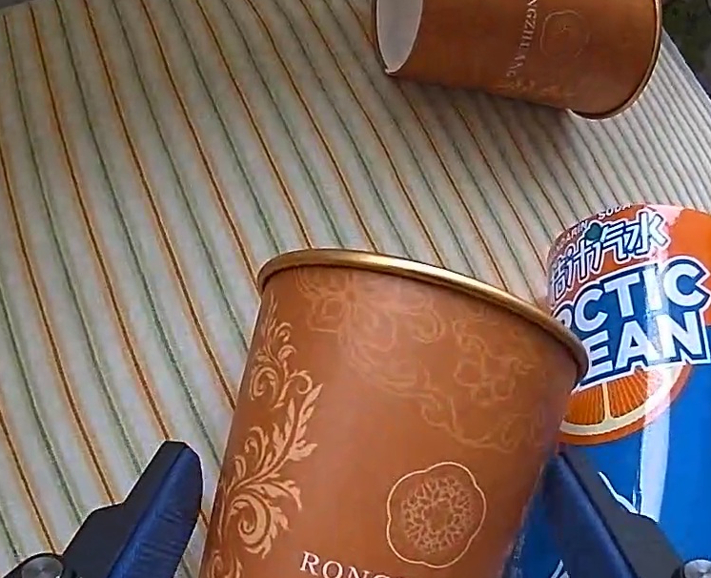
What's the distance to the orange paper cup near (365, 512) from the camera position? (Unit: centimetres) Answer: approximately 8.4 centimetres
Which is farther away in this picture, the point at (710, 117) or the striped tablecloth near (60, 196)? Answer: the point at (710, 117)
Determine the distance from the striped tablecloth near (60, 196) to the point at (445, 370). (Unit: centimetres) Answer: approximately 11.4 centimetres
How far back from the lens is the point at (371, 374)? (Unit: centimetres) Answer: approximately 8.9 centimetres
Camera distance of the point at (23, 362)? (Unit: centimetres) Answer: approximately 12.6 centimetres
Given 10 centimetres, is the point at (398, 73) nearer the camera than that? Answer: nope
